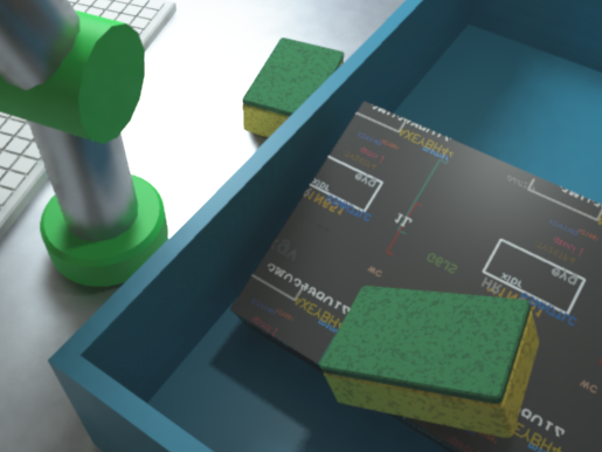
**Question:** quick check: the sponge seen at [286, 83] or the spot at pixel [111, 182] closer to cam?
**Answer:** The spot at pixel [111, 182].

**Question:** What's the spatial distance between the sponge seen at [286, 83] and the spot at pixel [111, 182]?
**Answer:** ~22.2 centimetres.

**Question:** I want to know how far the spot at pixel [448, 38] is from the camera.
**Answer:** ~69.9 centimetres.

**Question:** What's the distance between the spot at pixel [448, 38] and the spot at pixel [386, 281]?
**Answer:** ~36.9 centimetres.

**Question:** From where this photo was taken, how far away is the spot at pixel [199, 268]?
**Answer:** ~42.5 centimetres.

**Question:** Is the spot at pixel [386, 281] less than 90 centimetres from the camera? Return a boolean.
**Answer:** True

